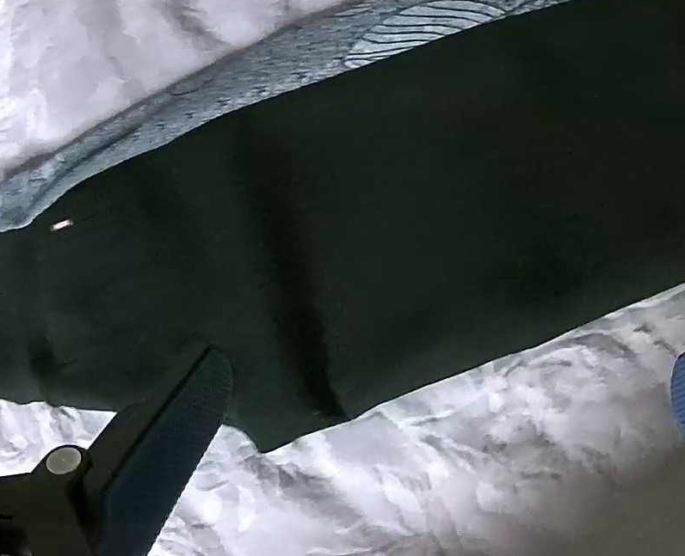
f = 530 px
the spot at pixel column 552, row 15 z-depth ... 21 centimetres
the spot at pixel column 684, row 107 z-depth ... 19 centimetres
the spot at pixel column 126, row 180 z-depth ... 32 centimetres
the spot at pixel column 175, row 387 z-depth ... 10 centimetres
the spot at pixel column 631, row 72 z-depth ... 20 centimetres
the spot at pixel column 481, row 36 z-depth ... 23 centimetres
